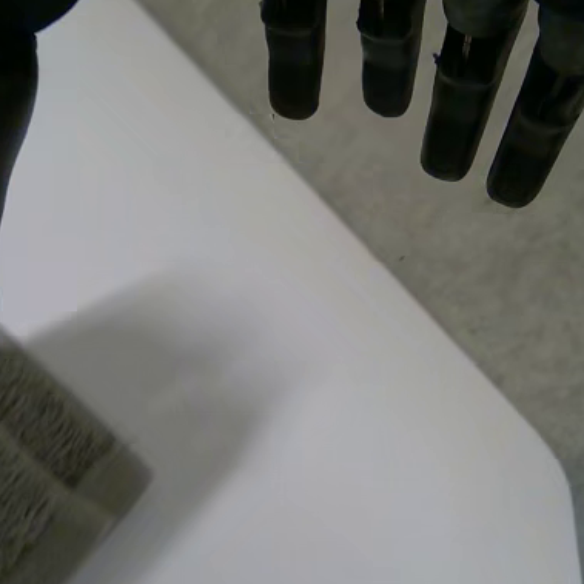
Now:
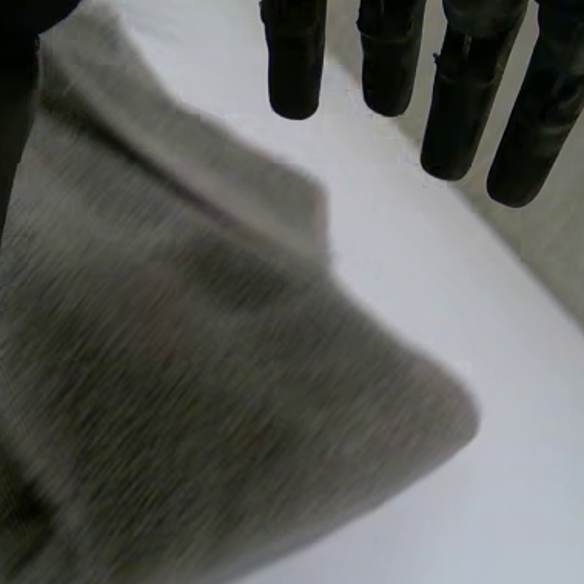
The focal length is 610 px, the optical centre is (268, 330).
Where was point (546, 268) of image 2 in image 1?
[205, 51]
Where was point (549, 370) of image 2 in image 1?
[166, 153]
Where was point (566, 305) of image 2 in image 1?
[231, 94]
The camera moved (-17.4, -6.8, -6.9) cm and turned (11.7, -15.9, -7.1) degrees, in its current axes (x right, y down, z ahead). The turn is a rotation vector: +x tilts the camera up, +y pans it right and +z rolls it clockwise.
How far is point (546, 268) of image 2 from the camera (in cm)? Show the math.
In image 1: (205, 51)
Lens distortion: small
Without the rotation = (205, 51) rotated by (-11.7, 15.9, 7.1) degrees = (400, 193)
Parallax in x = 400 - 546 = -146 px
Pixels from centre = 400 - 268 = 132 px
Depth = (focal length · move right - pixels from centre · move ahead) / parallax = (610 · (-17.4) - 132 · (-6.9)) / (-146) = (-10614 - (-910.8)) / (-146) = -9703.2 / (-146) = 66.5 cm
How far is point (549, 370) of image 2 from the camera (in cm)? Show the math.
In image 1: (166, 153)
Lens distortion: small
Without the rotation = (166, 153) rotated by (-11.7, 15.9, 7.1) degrees = (351, 283)
Parallax in x = 351 - 549 = -198 px
Pixels from centre = 351 - 268 = 83 px
Depth = (focal length · move right - pixels from centre · move ahead) / parallax = (610 · (-17.4) - 83 · (-6.9)) / (-198) = (-10614 - (-572.7)) / (-198) = -10041.3 / (-198) = 50.7 cm
